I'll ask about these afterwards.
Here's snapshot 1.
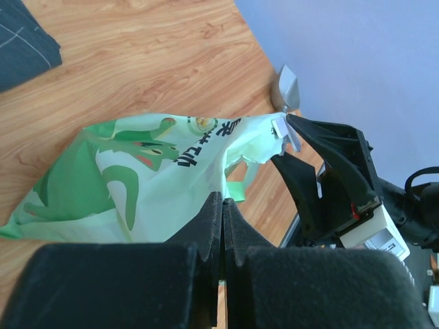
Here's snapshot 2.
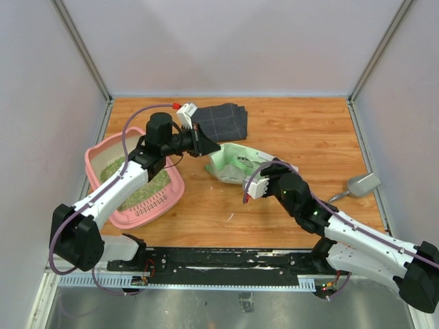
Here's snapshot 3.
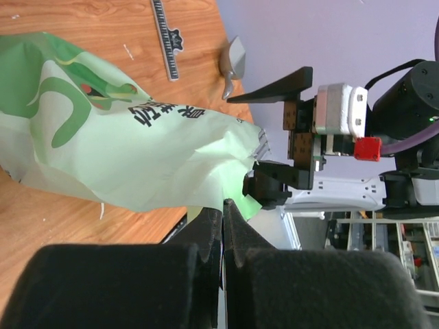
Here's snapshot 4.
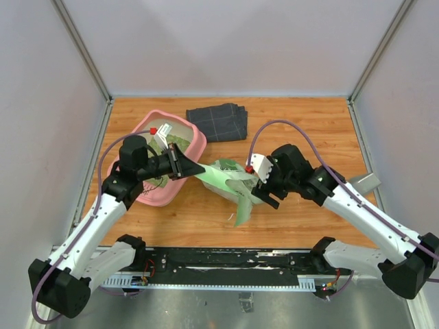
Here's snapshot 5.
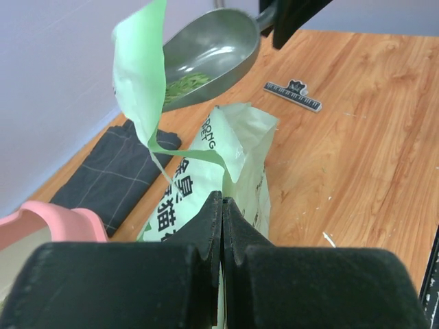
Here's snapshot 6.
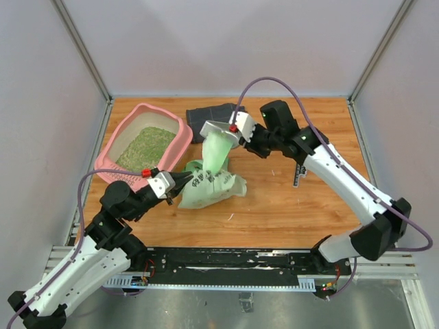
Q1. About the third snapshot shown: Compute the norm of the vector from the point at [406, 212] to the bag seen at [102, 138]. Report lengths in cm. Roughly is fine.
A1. Approx. 55 cm

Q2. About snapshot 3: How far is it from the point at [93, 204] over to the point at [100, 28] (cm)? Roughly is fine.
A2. Approx. 26 cm

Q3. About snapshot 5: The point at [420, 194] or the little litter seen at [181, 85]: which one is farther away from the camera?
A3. The point at [420, 194]

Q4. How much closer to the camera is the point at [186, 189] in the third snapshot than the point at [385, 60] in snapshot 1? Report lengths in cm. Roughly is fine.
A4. 46 cm

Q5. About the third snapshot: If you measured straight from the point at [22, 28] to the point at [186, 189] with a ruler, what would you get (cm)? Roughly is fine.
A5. Approx. 31 cm

